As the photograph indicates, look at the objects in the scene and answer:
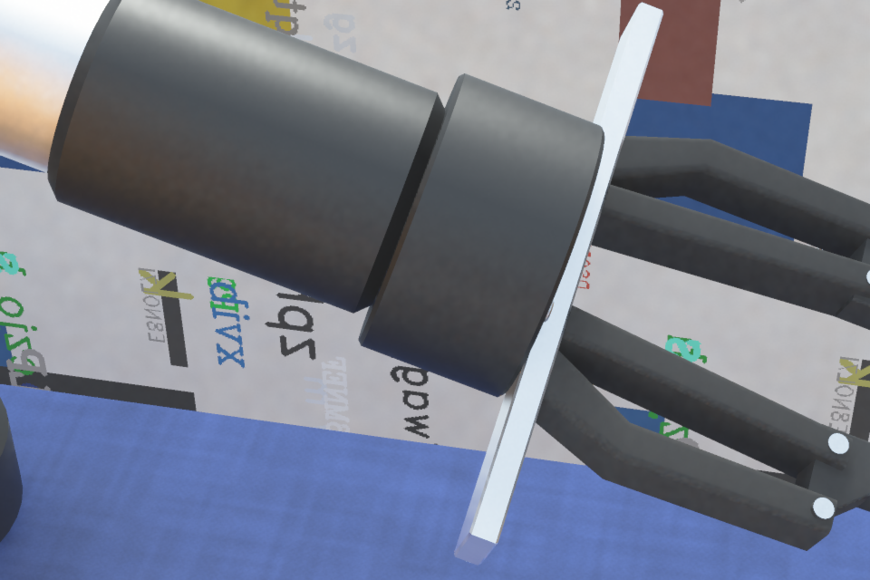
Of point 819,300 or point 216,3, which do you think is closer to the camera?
point 819,300

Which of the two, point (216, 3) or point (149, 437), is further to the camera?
point (216, 3)

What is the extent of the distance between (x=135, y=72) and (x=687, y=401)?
13.2cm

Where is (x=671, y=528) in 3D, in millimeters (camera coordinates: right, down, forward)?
(70, 71, 567)

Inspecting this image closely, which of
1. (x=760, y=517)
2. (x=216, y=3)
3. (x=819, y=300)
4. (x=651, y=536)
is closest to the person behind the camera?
(x=760, y=517)

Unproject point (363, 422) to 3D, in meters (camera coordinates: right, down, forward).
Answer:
(-0.034, 0.064, 0.920)

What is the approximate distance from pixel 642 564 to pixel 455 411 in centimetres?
35.0

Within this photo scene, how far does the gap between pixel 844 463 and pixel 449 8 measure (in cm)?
39.9

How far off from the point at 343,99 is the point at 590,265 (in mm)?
449

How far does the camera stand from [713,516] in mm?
400

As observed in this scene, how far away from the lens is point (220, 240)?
39.3 cm

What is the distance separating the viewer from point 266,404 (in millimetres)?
926

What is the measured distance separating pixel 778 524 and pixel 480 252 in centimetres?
8.4

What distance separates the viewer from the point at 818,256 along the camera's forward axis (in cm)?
41.6

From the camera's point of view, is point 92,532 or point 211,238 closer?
point 211,238

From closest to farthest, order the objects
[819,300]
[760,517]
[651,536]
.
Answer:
[760,517] < [819,300] < [651,536]

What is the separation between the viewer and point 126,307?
2.964ft

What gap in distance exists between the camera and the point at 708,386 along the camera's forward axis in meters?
0.398

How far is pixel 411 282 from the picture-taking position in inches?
15.06

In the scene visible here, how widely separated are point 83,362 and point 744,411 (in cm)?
58.6

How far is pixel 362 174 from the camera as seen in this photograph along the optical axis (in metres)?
0.384

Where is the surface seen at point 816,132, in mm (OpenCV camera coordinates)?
(152, -62, 761)

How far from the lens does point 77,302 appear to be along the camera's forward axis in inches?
35.75
